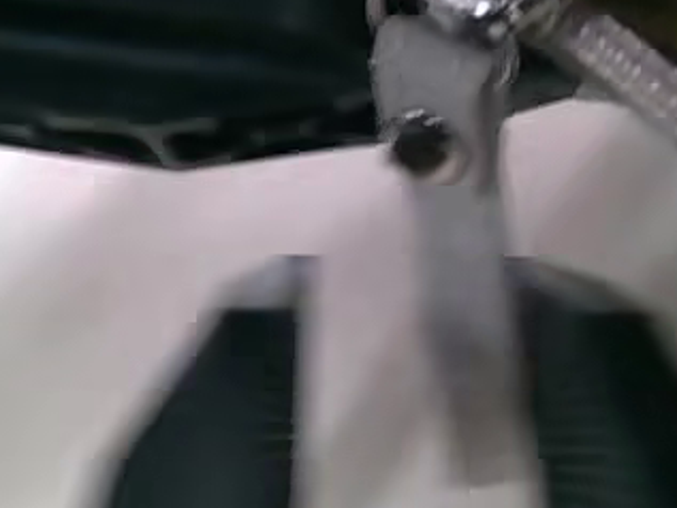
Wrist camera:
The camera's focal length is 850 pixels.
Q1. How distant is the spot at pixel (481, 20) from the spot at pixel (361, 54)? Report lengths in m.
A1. Roughly 0.011 m.

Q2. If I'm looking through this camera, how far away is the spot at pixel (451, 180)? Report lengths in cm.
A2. I'd estimate 7.9 cm.

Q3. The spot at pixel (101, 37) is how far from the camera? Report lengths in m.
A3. 0.078 m or so.

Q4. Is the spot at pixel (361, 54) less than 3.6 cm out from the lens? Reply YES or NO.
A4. NO

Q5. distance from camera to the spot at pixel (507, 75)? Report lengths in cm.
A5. The depth is 7.3 cm.

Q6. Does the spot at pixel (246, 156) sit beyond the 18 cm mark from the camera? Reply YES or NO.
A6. NO

